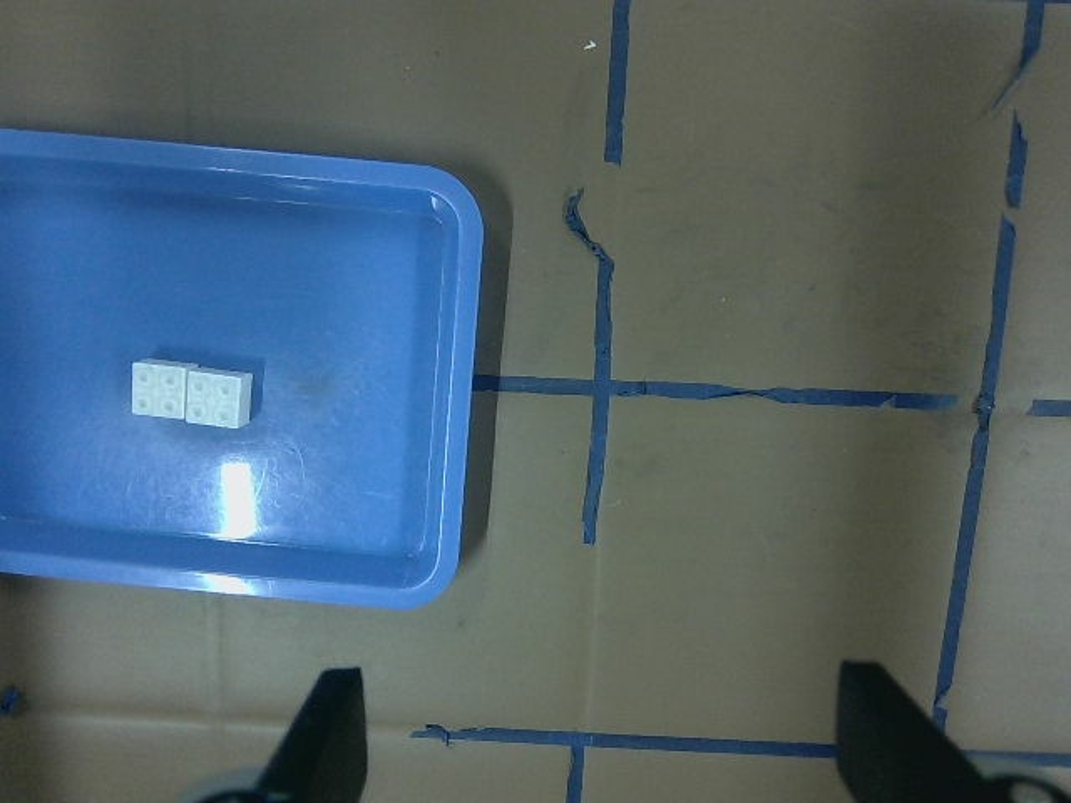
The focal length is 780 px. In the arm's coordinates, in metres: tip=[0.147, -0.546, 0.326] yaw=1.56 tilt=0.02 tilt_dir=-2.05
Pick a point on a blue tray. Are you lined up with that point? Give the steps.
Blue tray: at (318, 275)
Where the gripper would land: (569, 439)
Gap right in the picture ≈ -0.150 m
Gap up in the picture ≈ 0.106 m
Picture right, in the arm's axes = (cos(yaw), sin(yaw)) = (cos(1.56), sin(1.56)) = (0.011, 1.000)
Picture up, in the arm's axes = (-sin(yaw), cos(yaw)) = (-1.000, 0.011)
Move = gap right × picture right + gap up × picture up = -0.150 × (0.011, 1.000) + 0.106 × (-1.000, 0.011) = (-0.108, -0.149) m
Target = tip + move = (0.147, -0.546) + (-0.108, -0.149) = (0.039, -0.695) m
Distance to move = √((-0.108)² + (-0.149)²) = 0.184 m
Lined up (within 0.02 m)? 0.184 ≥ 0.02, so no
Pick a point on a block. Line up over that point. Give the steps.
Block: at (218, 393)
Where the gripper would land: (569, 439)
Gap right in the picture ≈ -0.210 m
Gap up in the picture ≈ 0.037 m
Picture right, in the arm's axes = (cos(yaw), sin(yaw)) = (cos(1.56), sin(1.56)) = (0.011, 1.000)
Picture up, in the arm's axes = (-sin(yaw), cos(yaw)) = (-1.000, 0.011)
Move = gap right × picture right + gap up × picture up = -0.210 × (0.011, 1.000) + 0.037 × (-1.000, 0.011) = (-0.039, -0.210) m
Target = tip + move = (0.147, -0.546) + (-0.039, -0.210) = (0.108, -0.756) m
Distance to move = √((-0.039)² + (-0.210)²) = 0.214 m
Lined up already (within 0.02 m)? 0.214 ≥ 0.02, so no
